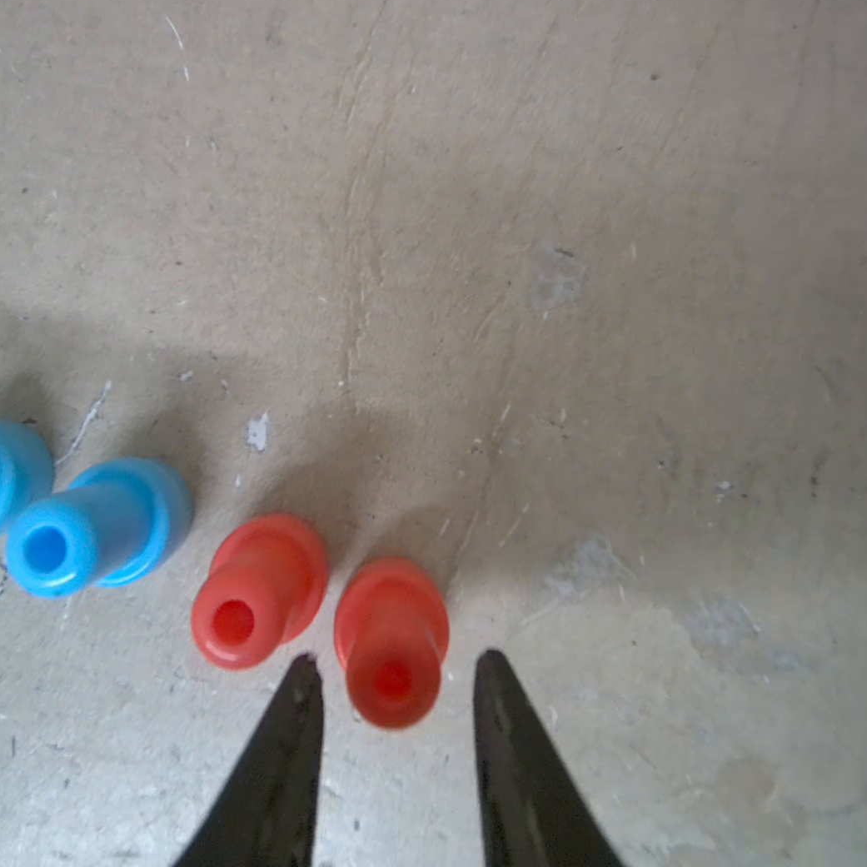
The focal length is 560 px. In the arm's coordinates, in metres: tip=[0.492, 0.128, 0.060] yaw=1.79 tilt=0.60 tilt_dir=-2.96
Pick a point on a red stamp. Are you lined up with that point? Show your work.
Red stamp: at (389, 647)
Where the gripper would land if lowered straight down: (397, 672)
Error right in the image ≈ -0.002 m
Error up in the image ≈ 0.005 m
Image right, in the arm's axes = (cos(yaw), sin(yaw)) = (cos(1.79), sin(1.79)) = (-0.217, 0.976)
Image up, in the arm's axes = (-sin(yaw), cos(yaw)) = (-0.976, -0.217)
Move = error right * image right + error up * image up = -0.002 * (-0.217, 0.976) + 0.005 * (-0.976, -0.217) = (-0.004, -0.003) m
Target = tip + move = (0.492, 0.128) + (-0.004, -0.003) = (0.488, 0.125) m
Distance to move = sqrt((-0.004)^2 + (-0.003)^2) = 0.005 m
Lined up (within 0.02 m)? 0.005 < 0.02, so yes
